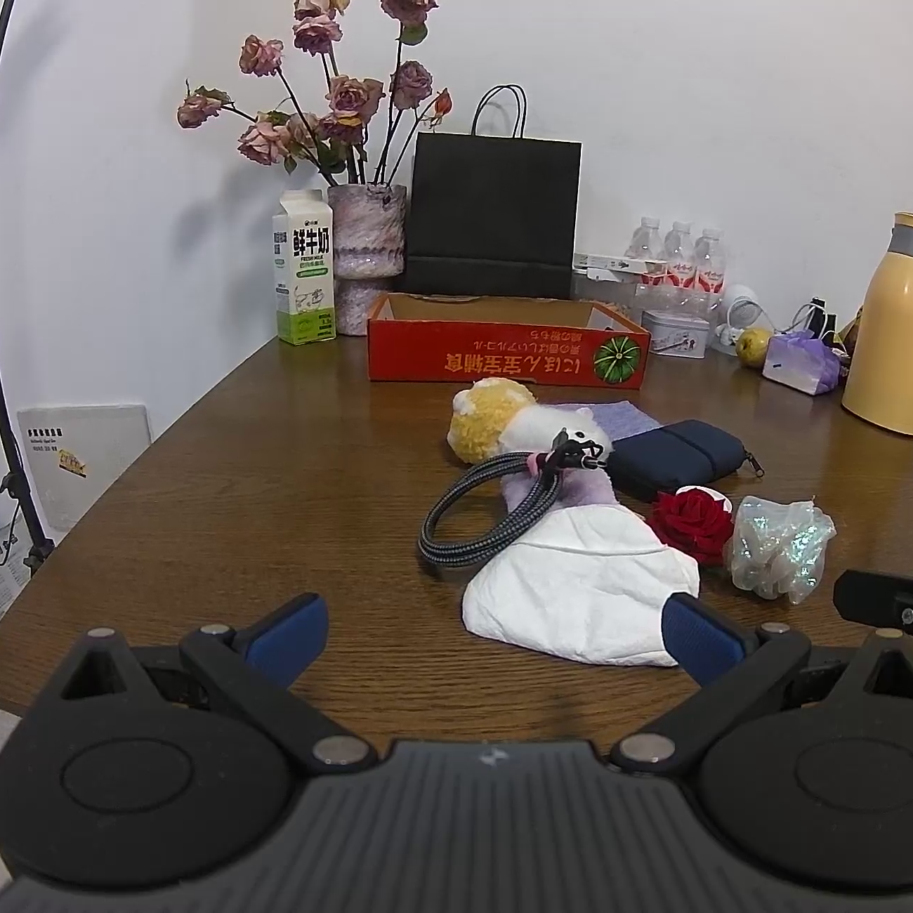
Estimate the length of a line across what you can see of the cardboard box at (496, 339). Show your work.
True size ≈ 31.7 cm
Endpoints: (368, 335), (648, 345)
Size in pixels = √((648 − 368)² + (345 − 335)²) = 280 px
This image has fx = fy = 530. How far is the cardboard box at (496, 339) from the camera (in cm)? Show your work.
Distance = focal length × true size / size in pixels = 530 × 31.7 / 280 = 60.0 cm
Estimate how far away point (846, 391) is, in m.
0.638
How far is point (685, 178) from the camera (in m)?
0.793
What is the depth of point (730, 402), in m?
0.599
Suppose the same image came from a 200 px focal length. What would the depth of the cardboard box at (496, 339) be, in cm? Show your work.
Distance = focal length × true size / size in pixels = 200 × 31.7 / 280 = 22.6 cm
